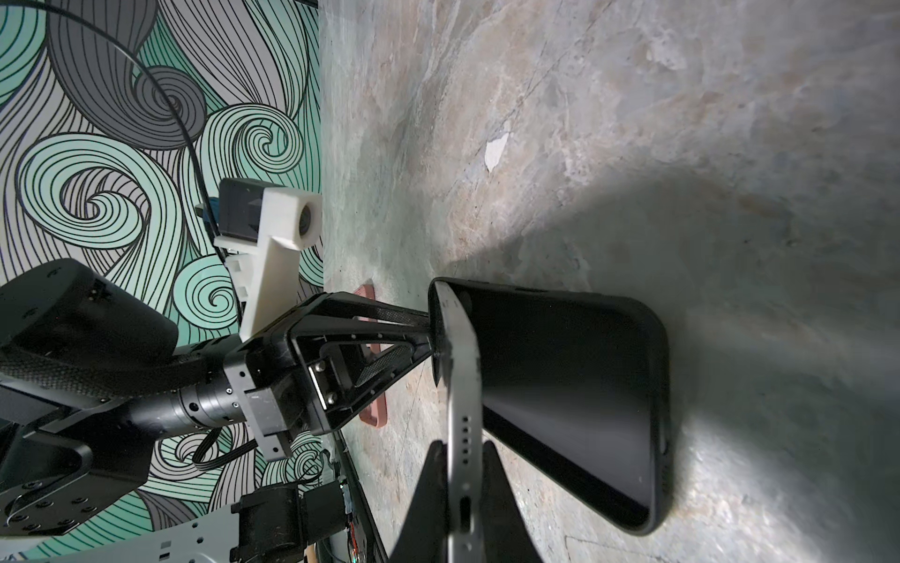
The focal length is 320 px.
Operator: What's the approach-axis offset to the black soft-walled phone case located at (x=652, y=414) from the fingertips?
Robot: The black soft-walled phone case located at (x=652, y=414) is 0.3 inches ahead.
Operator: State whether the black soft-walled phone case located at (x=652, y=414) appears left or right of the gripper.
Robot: Confirmed: right.
